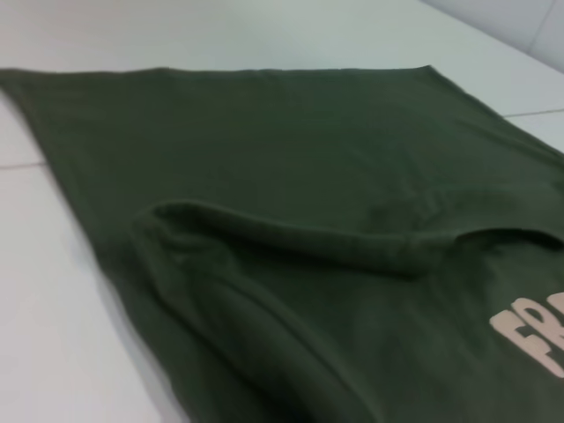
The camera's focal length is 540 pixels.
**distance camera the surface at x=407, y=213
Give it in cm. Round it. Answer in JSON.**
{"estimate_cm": 41}

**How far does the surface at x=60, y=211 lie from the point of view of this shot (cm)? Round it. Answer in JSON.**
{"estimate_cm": 32}

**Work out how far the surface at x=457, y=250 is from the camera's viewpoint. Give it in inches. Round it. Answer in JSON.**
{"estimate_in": 15}

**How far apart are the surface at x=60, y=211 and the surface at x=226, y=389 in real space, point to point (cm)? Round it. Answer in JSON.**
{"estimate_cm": 15}

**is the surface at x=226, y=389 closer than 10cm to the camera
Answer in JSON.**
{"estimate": false}

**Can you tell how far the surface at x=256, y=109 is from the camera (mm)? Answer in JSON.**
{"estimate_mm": 483}

